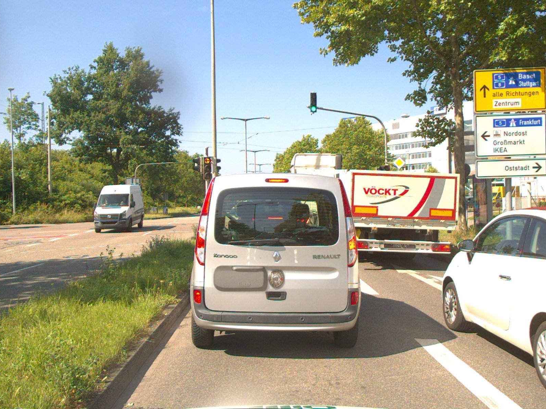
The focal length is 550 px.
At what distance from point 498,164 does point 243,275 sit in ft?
40.1

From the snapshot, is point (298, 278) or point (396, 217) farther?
point (396, 217)

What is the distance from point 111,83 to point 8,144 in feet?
51.3

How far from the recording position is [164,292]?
793cm

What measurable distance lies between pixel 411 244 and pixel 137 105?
63743 millimetres

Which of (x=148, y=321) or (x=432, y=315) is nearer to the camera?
(x=148, y=321)

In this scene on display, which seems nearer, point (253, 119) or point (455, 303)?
point (455, 303)

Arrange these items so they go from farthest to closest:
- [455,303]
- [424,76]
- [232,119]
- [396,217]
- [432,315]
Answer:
[232,119], [424,76], [396,217], [432,315], [455,303]

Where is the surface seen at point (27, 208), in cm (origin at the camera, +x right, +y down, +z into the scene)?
(-2024, 34, 4498)

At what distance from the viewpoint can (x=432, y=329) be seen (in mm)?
6749

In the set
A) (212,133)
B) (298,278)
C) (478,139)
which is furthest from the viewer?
(212,133)

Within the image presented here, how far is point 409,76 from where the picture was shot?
787 inches

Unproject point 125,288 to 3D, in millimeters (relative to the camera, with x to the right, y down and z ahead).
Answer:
(-2033, 1104, 7539)

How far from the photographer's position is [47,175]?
56.7 m

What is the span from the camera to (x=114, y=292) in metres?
7.17

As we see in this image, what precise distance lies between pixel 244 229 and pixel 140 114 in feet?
216

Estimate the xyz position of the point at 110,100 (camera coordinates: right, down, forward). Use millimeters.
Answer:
(-21044, -12902, 70872)

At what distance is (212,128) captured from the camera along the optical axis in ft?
78.2

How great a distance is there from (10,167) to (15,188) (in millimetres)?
6829

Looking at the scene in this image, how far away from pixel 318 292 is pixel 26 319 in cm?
319

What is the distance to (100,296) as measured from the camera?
7036 millimetres

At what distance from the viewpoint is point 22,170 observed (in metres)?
50.1

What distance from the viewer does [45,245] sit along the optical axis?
2295 centimetres
